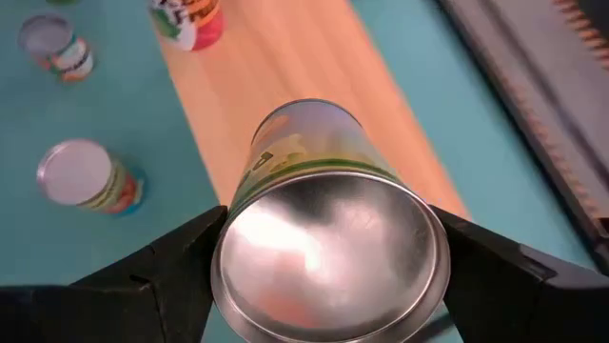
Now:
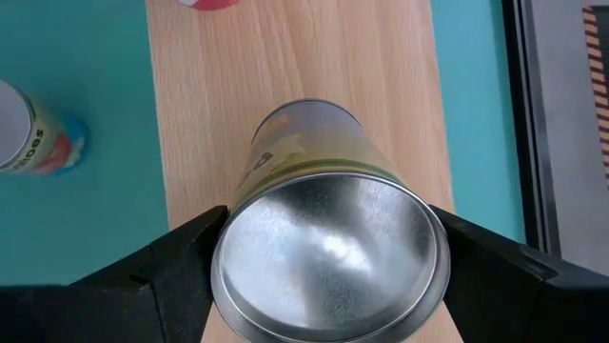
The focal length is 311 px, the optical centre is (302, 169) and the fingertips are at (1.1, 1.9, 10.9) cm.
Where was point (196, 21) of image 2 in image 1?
[197, 58]
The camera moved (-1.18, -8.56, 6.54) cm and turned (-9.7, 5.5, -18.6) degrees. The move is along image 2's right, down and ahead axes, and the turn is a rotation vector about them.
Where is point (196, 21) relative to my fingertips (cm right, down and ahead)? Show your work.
Match in image 1: (197, 58)
Lens distortion: small
With the camera's turn undone = (197, 58) rotated by (9.7, -5.5, 18.6) degrees = (208, -48)
Shift in y = -48 - 21 = -69 px
Pixels from centre = -48 - 169 = -217 px
Depth = (focal length * move down - pixels from centre * move ahead) / shift = (311 * (-8.56) - (-217) * 6.54) / (-69) = (-2662.16 - (-1419.18)) / (-69) = -1242.98 / (-69) = 18.0 cm
Right of the camera = (x - centre x) * depth / focal length = (196 - 302) * 18.0 / 311 = -6.1 cm
Down from the camera = (y - centre y) * depth / focal length = (21 - 169) * 18.0 / 311 = -8.6 cm
From the fingertips = (right, down, depth) - fingertips = (-6.1, -8.6, 18.0) - (1.1, 1.9, 10.9) = (-7.2, -10.5, 7.1) cm
Would the fingertips close on that exact spot? no
